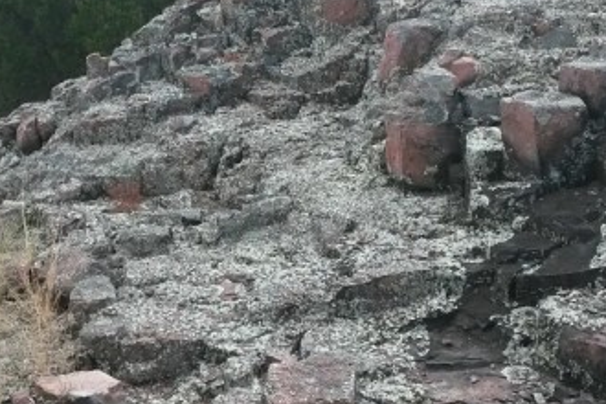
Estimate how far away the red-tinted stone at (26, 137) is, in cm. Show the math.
Opposite edges: (28, 115), (28, 155)
Physical size ≈ 28.0 cm
Size in the image = 155 - 115 = 40 px
Focal length ≈ 960 px
Depth = focal length × physical size / size in the image = 960 × 28.0 / 40 = 672.0 cm
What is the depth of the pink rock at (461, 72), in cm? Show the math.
Opposite edges: (439, 65), (479, 65)
Physical size ≈ 18.2 cm
Size in the image = 479 - 439 = 40 px
Depth = focal length × physical size / size in the image = 960 × 18.2 / 40 = 436.8 cm
